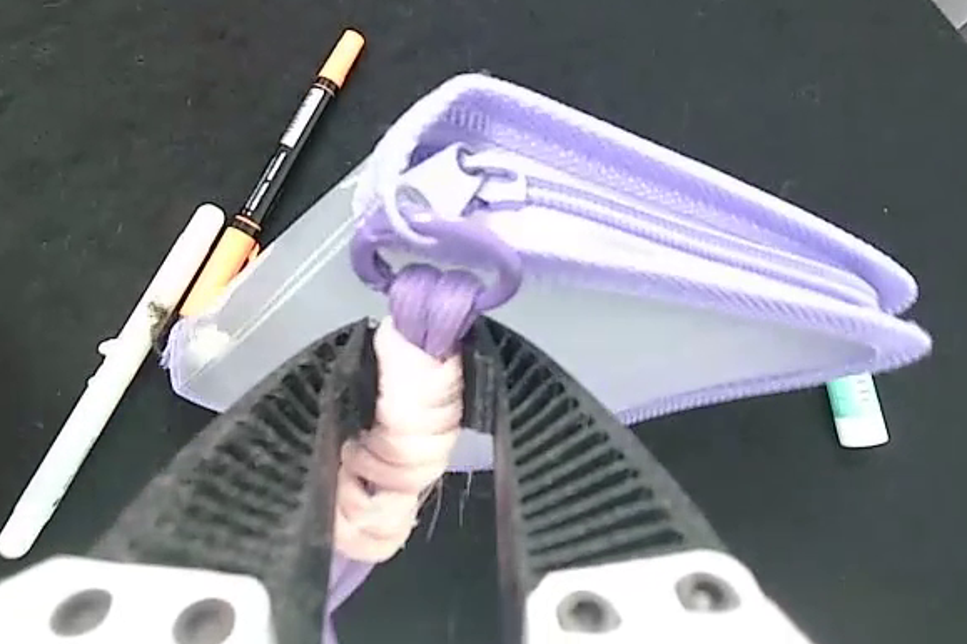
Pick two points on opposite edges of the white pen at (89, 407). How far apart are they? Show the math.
True span ≈ 13.8 cm
Opposite edges: (2, 554), (211, 205)
Apparent span = √((211 - 2)² + (554 - 205)²) = 407 px
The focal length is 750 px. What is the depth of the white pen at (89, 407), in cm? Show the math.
Depth = focal length × true span / apparent span = 750 × 13.8 / 407 = 25.4 cm
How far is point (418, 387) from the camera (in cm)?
13.2
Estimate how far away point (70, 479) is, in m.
0.263
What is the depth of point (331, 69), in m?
0.307
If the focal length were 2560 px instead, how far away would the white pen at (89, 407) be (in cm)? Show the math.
Depth = focal length × true span / apparent span = 2560 × 13.8 / 407 = 86.8 cm
